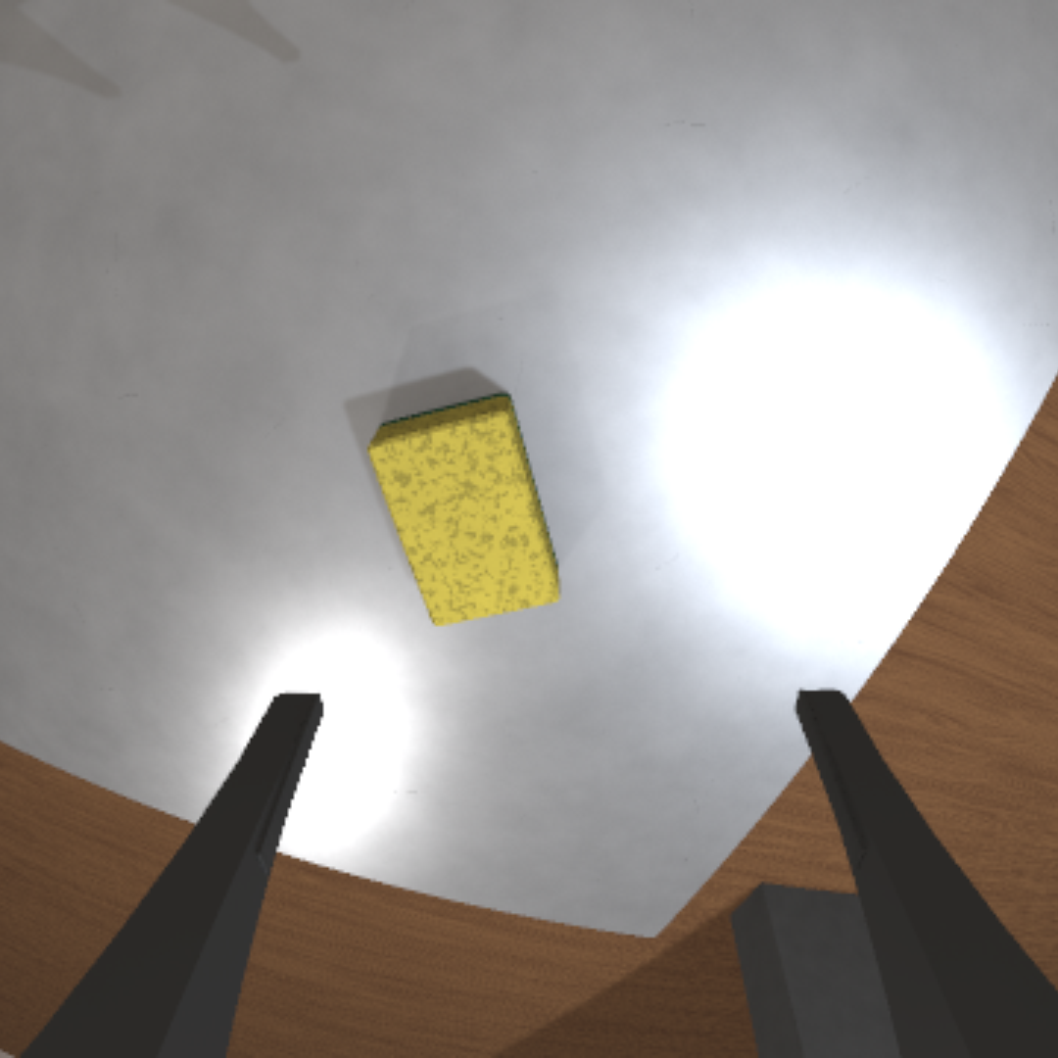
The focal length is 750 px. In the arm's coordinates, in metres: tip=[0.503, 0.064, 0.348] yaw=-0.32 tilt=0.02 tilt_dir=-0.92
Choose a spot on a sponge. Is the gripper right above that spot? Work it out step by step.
Sponge: pixel (465, 509)
Where the gripper would land: (549, 328)
Error right in the picture ≈ -0.042 m
Error up in the picture ≈ -0.083 m
Picture right, in the arm's axes = (cos(yaw), sin(yaw)) = (cos(-0.32), sin(-0.32)) = (0.949, -0.315)
Picture up, in the arm's axes = (-sin(yaw), cos(yaw)) = (0.315, 0.949)
Move = error right * picture right + error up * picture up = -0.042 * (0.949, -0.315) + (-0.083) * (0.315, 0.949) = (-0.066, -0.066) m
New position = tip + move = (0.503, 0.064) + (-0.066, -0.066) = (0.437, -0.002) m
Length of the move = sqrt((-0.066)^2 + (-0.066)^2) = 0.093 m
Lined up (within 0.02 m)? 0.093 >= 0.02, so no
